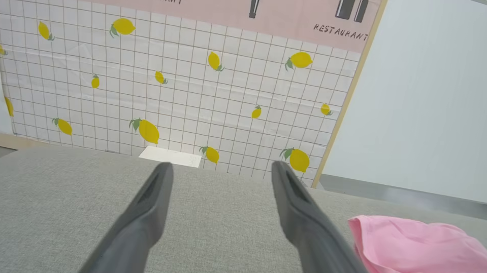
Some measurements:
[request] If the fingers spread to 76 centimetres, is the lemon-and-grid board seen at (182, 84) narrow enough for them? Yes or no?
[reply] yes
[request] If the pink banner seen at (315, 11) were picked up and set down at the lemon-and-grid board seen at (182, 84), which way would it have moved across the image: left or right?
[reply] left
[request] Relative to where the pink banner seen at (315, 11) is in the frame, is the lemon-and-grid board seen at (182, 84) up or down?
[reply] down
